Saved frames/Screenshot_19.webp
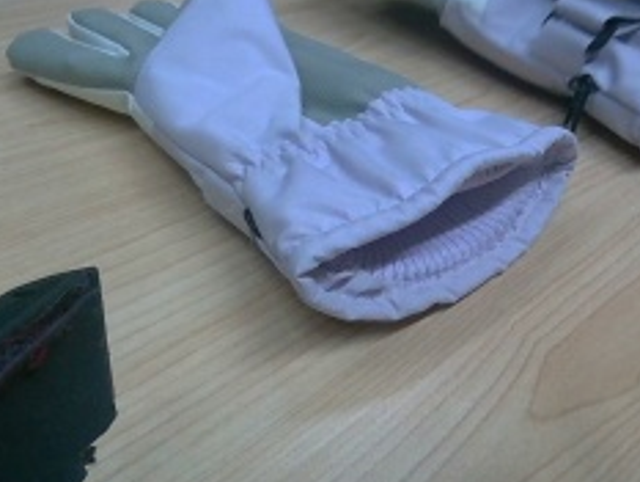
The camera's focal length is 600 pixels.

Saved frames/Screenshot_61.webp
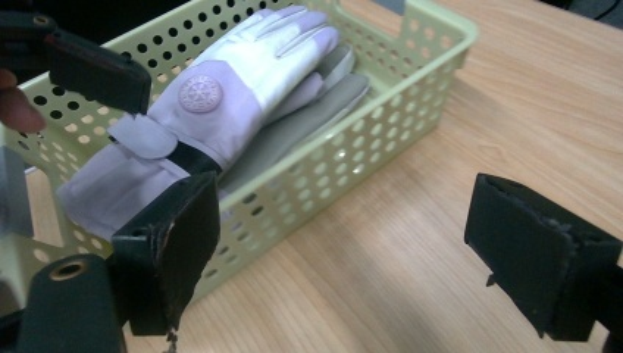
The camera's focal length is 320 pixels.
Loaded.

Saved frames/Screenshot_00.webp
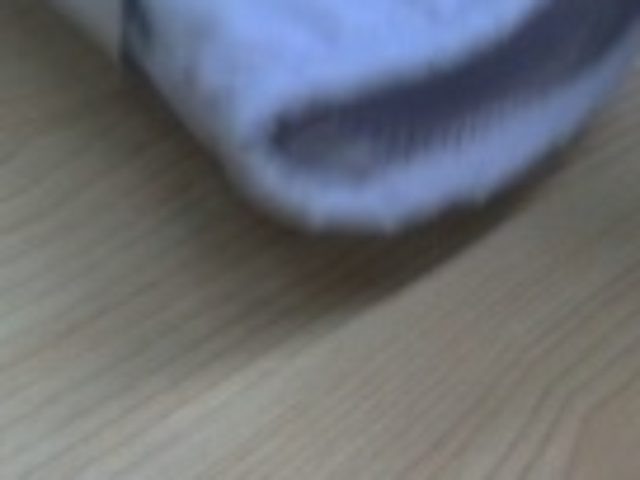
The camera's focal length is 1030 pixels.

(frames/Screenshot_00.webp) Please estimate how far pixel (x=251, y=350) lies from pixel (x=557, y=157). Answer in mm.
93
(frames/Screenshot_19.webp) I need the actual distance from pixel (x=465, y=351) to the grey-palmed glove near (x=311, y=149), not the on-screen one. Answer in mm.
78
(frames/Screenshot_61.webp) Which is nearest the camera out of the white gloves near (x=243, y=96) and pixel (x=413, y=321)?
pixel (x=413, y=321)
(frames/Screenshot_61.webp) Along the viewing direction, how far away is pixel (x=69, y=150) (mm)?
275
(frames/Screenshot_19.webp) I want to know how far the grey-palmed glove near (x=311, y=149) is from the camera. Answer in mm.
190
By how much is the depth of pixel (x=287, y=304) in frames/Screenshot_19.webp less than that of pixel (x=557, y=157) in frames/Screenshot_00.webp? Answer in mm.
53
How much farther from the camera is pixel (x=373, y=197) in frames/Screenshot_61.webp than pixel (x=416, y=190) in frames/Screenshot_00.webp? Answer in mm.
56
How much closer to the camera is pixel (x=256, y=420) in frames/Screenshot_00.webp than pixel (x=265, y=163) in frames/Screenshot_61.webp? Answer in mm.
66
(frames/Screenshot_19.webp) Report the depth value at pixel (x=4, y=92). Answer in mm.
286
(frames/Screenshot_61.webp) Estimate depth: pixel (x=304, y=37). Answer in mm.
251
